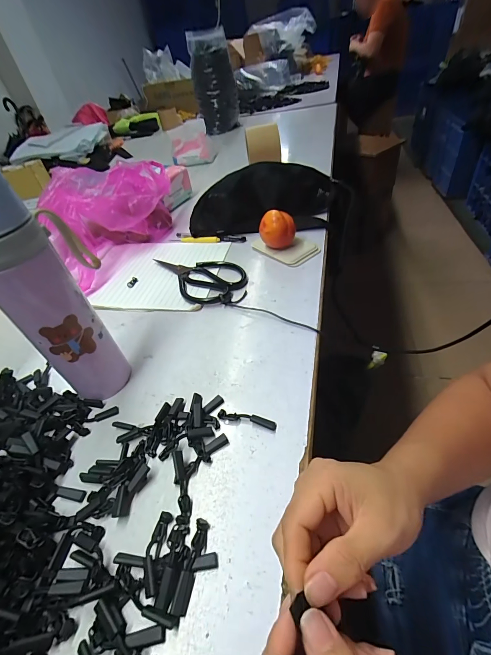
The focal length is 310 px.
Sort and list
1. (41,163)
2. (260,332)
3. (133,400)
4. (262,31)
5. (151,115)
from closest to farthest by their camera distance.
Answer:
(133,400), (260,332), (41,163), (151,115), (262,31)

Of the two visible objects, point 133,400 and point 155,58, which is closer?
point 133,400

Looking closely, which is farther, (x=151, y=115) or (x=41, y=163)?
(x=151, y=115)

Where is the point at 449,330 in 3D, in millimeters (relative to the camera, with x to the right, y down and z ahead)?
(952, 13, 1444)

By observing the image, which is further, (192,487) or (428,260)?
(428,260)

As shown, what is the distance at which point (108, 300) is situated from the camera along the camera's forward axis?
0.48 meters

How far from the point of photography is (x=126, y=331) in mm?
430

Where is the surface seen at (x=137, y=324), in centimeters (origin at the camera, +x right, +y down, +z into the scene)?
(-15.3, -0.4, 43.7)

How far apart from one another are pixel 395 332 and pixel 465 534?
1.33 metres

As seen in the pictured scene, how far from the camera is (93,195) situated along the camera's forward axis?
0.53m

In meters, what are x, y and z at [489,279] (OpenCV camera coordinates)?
(1.220, -0.241, 1.547)

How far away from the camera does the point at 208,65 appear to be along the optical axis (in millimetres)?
1048

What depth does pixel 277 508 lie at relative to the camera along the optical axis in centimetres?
24.6

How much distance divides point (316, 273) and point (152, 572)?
0.39 meters

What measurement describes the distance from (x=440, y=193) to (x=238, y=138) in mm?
1791

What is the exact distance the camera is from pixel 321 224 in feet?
1.85

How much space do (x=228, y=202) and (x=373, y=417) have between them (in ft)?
3.22

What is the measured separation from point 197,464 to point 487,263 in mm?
1898

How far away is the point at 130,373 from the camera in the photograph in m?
0.37

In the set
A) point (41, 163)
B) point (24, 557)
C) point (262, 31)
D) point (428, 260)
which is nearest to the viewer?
point (24, 557)

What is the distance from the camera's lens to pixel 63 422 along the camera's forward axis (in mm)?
330

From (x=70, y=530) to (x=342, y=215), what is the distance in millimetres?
592

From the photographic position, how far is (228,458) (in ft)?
0.92
